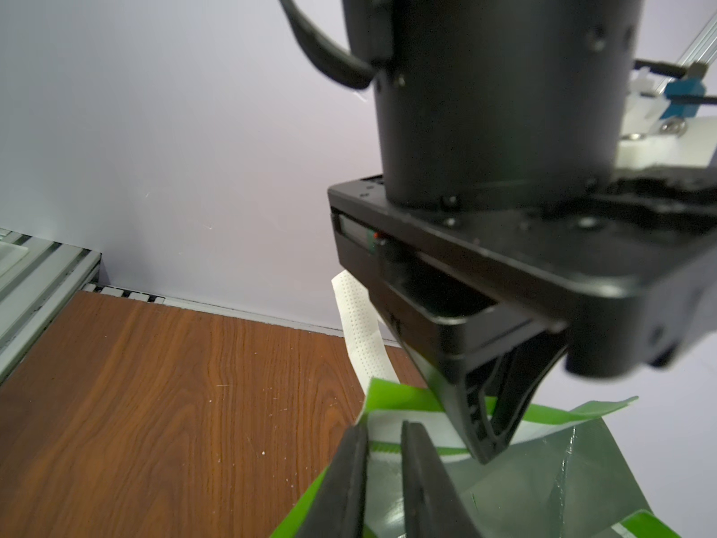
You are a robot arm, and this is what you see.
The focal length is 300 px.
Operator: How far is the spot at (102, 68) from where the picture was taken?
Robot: Around 34.2 cm.
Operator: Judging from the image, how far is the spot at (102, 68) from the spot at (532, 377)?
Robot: Around 48.3 cm.
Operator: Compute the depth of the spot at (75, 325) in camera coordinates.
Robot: Around 36.8 cm.
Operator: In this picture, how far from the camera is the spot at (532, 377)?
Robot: Around 11.0 cm.
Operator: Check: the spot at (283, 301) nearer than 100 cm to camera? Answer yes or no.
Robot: Yes.
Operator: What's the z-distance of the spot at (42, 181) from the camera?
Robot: Around 40.2 cm.
